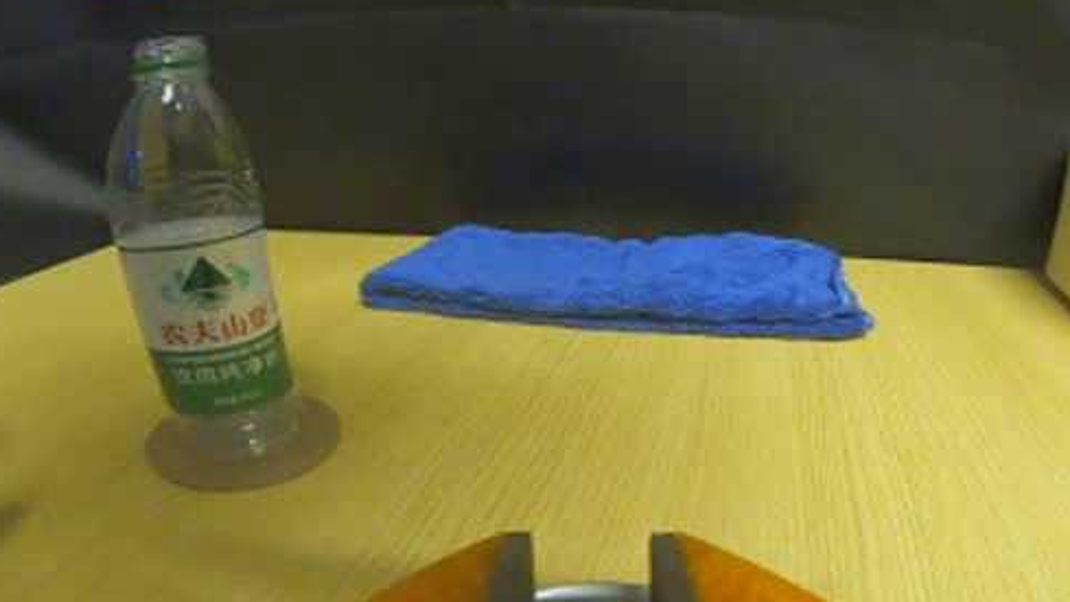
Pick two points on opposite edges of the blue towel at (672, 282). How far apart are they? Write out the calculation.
Physical span ≈ 37.9 cm
Opposite edges: (371, 272), (850, 289)
Span in pixels = √((850 − 371)² + (289 − 272)²) = 479 px
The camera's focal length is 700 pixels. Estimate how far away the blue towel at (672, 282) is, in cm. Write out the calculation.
Depth = focal length × physical span ÷ span in pixels = 700 × 37.9 ÷ 479 = 55.4 cm
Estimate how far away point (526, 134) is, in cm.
64.0
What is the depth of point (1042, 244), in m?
0.600
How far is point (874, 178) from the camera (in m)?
0.603
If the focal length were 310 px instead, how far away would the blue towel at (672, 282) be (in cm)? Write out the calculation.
Depth = focal length × physical span ÷ span in pixels = 310 × 37.9 ÷ 479 = 24.5 cm
